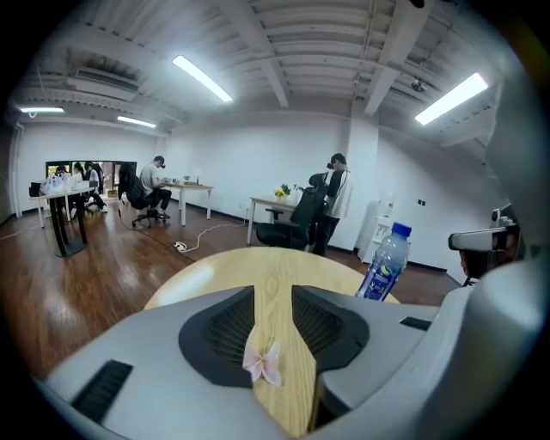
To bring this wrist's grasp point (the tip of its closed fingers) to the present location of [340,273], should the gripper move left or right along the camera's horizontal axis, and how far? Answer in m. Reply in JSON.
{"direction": "right", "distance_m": 0.214}

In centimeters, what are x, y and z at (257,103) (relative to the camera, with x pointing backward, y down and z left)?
(-230.0, -256.5, 35.7)

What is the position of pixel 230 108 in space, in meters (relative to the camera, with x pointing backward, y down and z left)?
(-2.507, -2.693, 1.036)

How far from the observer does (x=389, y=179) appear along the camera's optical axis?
1925mm

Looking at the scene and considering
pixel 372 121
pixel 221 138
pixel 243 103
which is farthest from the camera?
pixel 221 138

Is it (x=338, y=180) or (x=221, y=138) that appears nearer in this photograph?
(x=338, y=180)

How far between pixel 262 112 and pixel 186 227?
2803mm

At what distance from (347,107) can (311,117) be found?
0.732 m

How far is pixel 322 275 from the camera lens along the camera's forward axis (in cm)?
37.5

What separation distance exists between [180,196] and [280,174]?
2.624m

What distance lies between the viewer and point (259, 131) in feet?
8.291

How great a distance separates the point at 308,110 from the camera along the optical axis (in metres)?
2.051

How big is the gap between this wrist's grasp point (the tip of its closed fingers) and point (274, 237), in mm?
1110

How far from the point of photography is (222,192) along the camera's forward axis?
3.161 m

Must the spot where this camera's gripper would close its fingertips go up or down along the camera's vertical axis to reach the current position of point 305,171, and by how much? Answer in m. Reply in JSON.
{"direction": "up", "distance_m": 1.005}

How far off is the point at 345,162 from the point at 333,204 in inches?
22.49

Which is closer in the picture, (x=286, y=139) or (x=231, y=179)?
(x=286, y=139)

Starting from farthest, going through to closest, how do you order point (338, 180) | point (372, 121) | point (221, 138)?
point (221, 138) → point (372, 121) → point (338, 180)

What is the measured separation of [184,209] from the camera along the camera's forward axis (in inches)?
82.98

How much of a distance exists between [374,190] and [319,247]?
1.613 meters

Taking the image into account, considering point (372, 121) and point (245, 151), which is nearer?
point (372, 121)

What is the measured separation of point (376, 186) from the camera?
80.12 inches

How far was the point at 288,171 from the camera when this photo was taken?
254.1cm

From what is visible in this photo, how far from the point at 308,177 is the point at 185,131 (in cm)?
403.4

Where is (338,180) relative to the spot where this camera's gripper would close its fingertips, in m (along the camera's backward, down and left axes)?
(-1.264, -0.510, -0.732)

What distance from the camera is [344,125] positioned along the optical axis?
1.990m

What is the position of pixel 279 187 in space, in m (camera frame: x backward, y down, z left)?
(-2.670, -0.669, -0.127)
